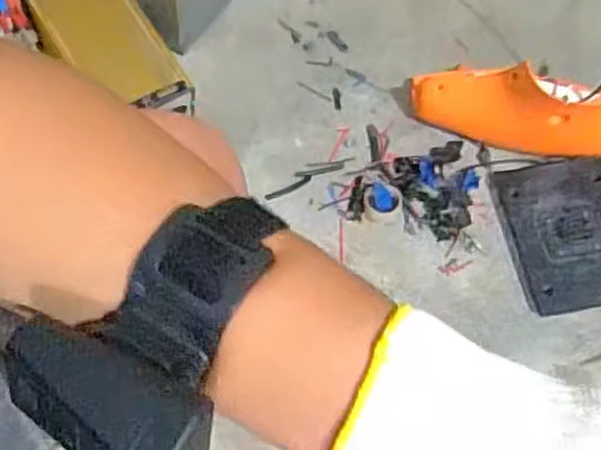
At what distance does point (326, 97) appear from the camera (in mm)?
912

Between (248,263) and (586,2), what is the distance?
946 mm

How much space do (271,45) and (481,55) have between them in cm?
29.4

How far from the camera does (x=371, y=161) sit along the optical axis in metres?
0.883

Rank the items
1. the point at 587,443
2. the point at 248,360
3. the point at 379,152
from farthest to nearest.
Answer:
the point at 379,152
the point at 248,360
the point at 587,443

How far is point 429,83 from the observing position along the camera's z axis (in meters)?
0.877

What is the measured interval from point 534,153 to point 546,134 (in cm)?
4.4

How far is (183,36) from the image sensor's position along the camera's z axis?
0.872 meters

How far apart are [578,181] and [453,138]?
150mm

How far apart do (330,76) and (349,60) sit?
3.5cm

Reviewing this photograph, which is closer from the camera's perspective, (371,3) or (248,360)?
(248,360)

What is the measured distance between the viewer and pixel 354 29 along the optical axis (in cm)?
100.7

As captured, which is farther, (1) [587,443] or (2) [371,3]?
(2) [371,3]

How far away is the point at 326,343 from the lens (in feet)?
0.735

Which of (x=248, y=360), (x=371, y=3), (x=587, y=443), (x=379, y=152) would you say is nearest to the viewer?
(x=587, y=443)

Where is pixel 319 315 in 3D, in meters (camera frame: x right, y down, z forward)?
(0.006, 0.028, 0.228)

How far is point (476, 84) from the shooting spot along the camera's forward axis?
841mm

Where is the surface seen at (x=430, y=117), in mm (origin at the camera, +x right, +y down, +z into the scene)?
(155, -131, 891)

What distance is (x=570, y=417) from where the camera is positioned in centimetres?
21.0

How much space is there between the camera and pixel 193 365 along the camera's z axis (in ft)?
0.752

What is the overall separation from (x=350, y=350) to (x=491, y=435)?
4.6 cm

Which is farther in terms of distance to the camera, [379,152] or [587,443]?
[379,152]

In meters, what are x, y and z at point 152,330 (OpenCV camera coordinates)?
(-0.048, 0.034, 0.231)
